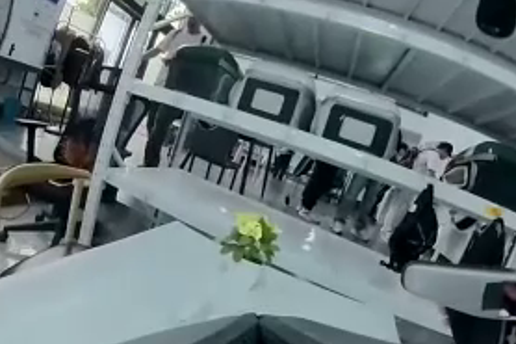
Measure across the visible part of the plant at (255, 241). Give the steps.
Real size: about 9.8 cm
Edges: (232, 230), (275, 251)
Size in pixels = sqrt((275 - 232)^2 + (251 - 230)^2) = 48 px
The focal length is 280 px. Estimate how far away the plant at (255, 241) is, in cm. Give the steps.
Distance = focal length * real size / size in pixels = 280 * 9.8 / 48 = 57.2 cm
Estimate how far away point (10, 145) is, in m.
2.158
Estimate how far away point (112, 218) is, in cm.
167.3
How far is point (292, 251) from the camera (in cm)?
94.7
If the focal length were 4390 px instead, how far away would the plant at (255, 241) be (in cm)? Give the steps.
Distance = focal length * real size / size in pixels = 4390 * 9.8 / 48 = 896.3 cm
